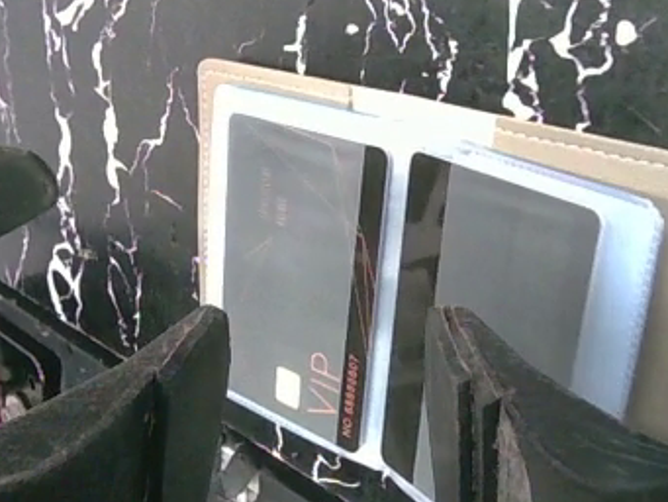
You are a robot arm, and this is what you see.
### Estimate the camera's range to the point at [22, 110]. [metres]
0.323 m.

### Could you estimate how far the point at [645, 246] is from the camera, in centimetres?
13.8 cm.

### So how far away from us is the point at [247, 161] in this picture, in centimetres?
21.3 cm.

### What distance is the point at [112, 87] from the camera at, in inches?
10.8 in.

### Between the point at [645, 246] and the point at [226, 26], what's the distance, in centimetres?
14.2 cm.

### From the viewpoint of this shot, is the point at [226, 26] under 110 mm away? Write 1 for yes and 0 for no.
0

